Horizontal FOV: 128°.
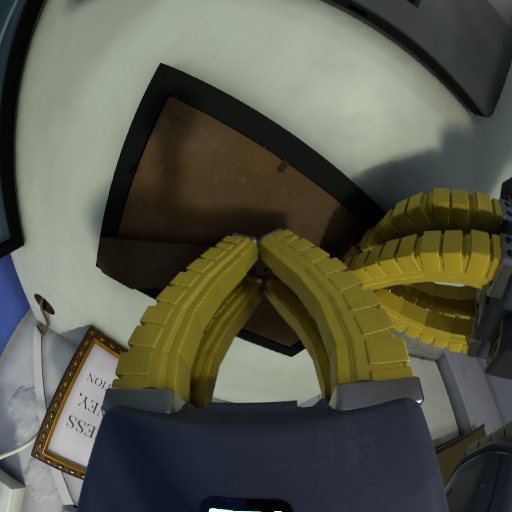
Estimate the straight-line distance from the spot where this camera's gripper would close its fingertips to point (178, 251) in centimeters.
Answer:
6.8

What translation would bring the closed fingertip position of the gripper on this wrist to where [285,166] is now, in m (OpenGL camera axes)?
(0.015, 0.061, 0.013)

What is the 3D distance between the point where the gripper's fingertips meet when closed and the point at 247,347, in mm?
174

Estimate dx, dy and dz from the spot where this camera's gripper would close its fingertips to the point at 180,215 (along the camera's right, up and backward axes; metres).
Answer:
(-0.058, 0.035, -0.012)

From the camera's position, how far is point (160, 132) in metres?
0.12

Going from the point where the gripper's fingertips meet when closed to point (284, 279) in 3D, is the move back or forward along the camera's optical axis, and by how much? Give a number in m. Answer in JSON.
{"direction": "back", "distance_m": 0.034}

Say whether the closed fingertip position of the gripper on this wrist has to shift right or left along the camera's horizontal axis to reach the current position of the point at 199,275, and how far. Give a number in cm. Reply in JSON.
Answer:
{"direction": "left", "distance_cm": 3.0}

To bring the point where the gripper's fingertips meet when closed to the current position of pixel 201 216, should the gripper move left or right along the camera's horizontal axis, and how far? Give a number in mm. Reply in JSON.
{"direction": "left", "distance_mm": 42}

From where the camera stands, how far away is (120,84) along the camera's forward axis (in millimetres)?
111

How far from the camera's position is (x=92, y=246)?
196mm

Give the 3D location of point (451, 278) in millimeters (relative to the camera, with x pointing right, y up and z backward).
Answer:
(95, -11, -83)

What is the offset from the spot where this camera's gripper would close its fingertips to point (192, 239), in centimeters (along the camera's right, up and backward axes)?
(-5.2, 1.8, -2.3)

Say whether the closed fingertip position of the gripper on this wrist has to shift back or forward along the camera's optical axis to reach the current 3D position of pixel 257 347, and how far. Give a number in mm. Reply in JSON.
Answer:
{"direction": "forward", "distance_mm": 131}

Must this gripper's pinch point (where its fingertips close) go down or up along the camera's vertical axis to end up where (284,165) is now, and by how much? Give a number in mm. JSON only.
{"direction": "up", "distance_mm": 61}

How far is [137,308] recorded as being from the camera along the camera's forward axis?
248 mm

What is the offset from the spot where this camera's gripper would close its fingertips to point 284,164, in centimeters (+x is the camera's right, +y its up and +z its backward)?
(1.4, 6.2, 1.4)

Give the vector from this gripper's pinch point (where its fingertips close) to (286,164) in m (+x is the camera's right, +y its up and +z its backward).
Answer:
(0.015, 0.062, 0.014)
